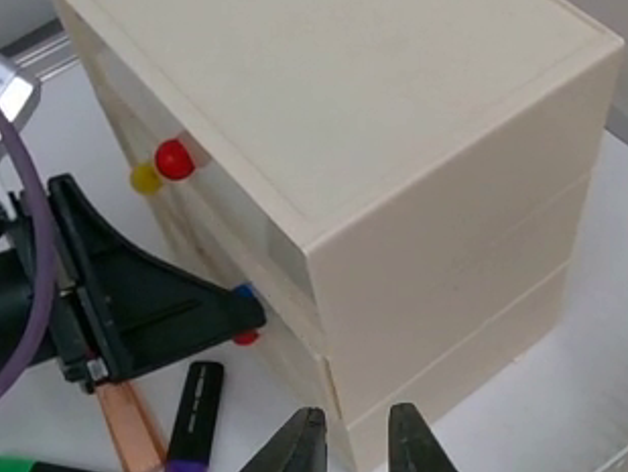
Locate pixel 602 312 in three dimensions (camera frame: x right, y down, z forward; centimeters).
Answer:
(19.7, 5.1, 53.0)

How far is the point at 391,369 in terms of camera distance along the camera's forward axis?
40.3 centimetres

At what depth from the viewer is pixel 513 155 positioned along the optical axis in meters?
0.338

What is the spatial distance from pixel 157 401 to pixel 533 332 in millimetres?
250

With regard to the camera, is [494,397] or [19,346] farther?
[494,397]

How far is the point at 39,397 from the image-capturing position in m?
0.547

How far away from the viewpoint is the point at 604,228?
1.874 feet

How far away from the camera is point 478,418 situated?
0.496 metres

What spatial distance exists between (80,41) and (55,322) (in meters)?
0.152

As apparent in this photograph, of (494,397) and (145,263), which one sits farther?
(494,397)

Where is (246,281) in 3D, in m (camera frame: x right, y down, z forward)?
(-0.034, 0.025, 0.427)

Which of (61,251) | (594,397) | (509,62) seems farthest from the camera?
(594,397)

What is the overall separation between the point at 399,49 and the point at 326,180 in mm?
77

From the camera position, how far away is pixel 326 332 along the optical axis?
0.337m

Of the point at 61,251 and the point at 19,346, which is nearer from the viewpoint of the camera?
the point at 19,346

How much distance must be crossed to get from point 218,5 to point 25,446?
31.4 centimetres

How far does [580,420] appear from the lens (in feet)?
1.595

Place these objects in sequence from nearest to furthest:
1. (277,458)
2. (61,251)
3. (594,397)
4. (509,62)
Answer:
(277,458) < (509,62) < (61,251) < (594,397)

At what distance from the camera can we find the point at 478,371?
48.2 centimetres

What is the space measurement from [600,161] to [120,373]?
0.408 metres

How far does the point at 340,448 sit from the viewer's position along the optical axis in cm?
47.4

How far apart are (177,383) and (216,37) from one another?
0.836 feet

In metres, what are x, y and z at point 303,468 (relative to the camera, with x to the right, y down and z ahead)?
(-0.001, 0.032, 0.108)
